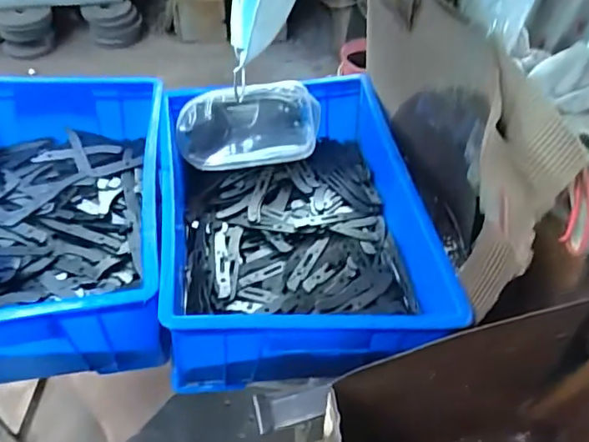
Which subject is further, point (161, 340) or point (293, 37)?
point (293, 37)

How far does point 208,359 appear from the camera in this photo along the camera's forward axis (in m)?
0.54

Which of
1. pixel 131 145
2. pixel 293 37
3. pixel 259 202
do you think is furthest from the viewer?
pixel 293 37

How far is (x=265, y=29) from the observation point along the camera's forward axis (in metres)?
0.51

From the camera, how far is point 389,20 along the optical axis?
63.8 cm

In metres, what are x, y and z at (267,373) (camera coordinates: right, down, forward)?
(-0.030, 0.167, 0.573)

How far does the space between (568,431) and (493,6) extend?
1.314 feet

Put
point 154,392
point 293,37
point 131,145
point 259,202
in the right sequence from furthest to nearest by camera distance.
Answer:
point 293,37 → point 154,392 → point 131,145 → point 259,202

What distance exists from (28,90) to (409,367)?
0.63 metres

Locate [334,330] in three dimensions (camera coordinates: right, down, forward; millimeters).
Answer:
(37, 103, 490)

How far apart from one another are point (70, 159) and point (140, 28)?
1.54 meters

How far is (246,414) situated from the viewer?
1193 mm

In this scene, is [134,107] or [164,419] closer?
[134,107]

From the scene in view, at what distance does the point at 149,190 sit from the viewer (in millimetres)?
727

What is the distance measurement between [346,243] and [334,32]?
158.7 centimetres

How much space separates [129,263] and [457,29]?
46.6cm

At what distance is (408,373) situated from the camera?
398 mm

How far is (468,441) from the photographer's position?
20.65 inches

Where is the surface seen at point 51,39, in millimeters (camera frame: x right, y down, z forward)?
(-933, -696, 1999)

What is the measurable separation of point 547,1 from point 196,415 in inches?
41.43

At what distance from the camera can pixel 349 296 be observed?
60.1cm

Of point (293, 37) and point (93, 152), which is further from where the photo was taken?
point (293, 37)

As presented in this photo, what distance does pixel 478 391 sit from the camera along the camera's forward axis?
1.600ft
